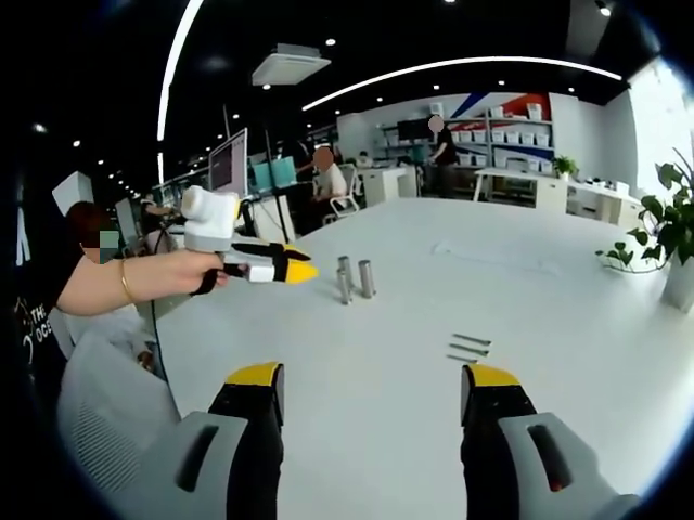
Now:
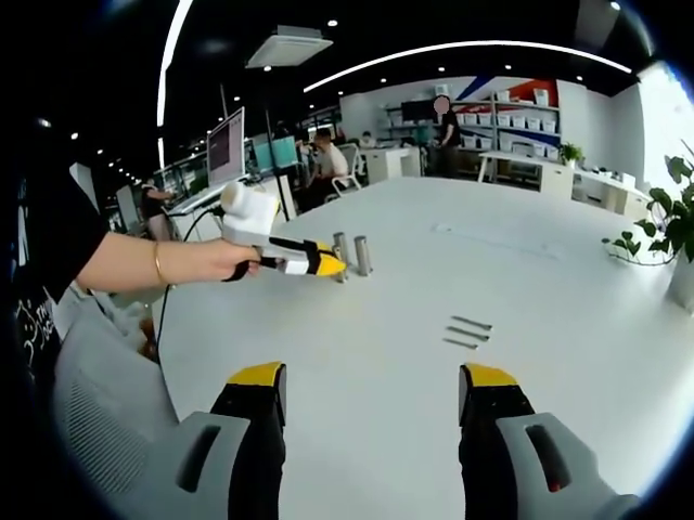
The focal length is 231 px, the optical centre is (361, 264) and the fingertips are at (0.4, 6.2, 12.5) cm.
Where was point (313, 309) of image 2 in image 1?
[318, 328]
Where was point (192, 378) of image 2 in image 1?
[198, 393]
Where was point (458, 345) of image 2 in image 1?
[459, 360]
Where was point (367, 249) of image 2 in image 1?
[370, 272]
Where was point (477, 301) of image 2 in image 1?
[476, 319]
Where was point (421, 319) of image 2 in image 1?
[422, 337]
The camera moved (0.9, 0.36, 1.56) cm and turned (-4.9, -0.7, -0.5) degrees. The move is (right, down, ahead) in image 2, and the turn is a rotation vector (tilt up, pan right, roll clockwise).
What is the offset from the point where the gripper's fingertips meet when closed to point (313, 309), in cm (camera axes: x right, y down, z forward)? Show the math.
Match in image 1: (318, 328)
Lens distortion: small
With the camera's turn undone = (318, 328) rotated by (4.9, 0.7, 0.5) degrees = (321, 307)
Shift in x = 321 - 313 = 8 px, too small to triangulate
Depth by eye ≈ 32.0 cm
Right of the camera ≈ -6.8 cm
Down from the camera ≈ 6.4 cm
From the fingertips = (right, down, depth) - fingertips = (-6.8, 6.4, 32.0) - (0.4, 6.2, 12.5) = (-7.2, 0.2, 19.5) cm
Between the fingers? no
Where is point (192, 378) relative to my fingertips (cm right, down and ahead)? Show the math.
Match in image 1: (198, 393)
Lens distortion: too large to triangulate
Depth by eye ≈ 21.5 cm
Right of the camera ≈ -22.3 cm
Down from the camera ≈ 15.1 cm
From the fingertips = (right, down, depth) - fingertips = (-22.3, 15.1, 21.5) - (0.4, 6.2, 12.5) = (-22.7, 8.9, 9.0) cm
Between the fingers? no
